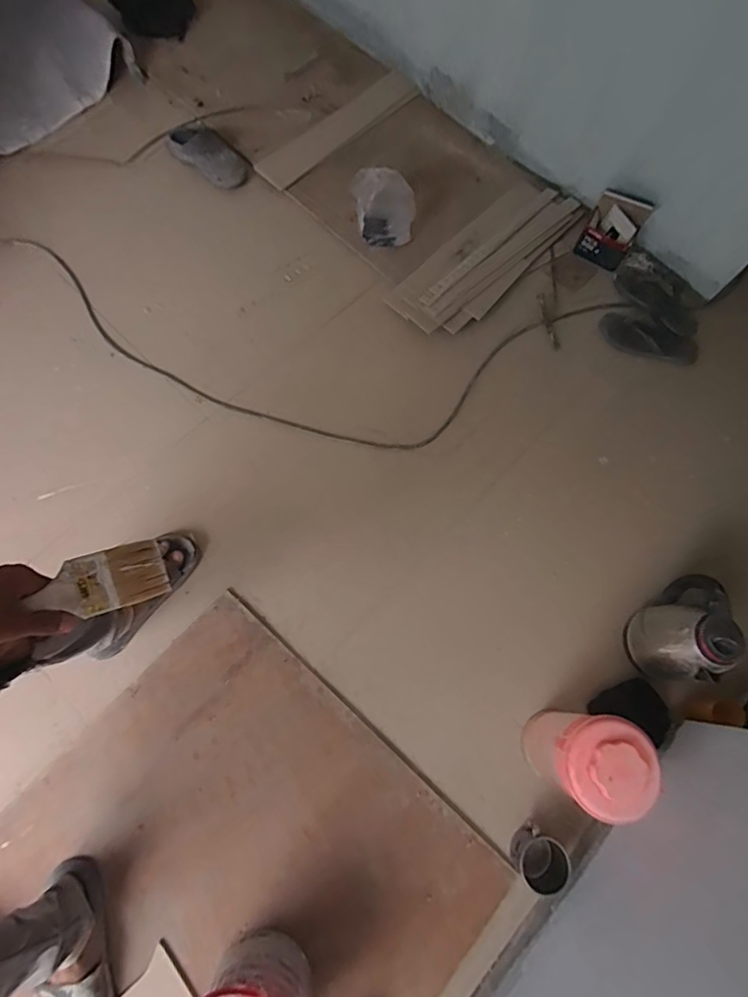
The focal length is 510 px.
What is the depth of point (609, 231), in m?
1.281
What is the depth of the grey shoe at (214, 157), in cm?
143.3
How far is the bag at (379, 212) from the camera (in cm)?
132.0
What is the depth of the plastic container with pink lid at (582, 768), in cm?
91.8
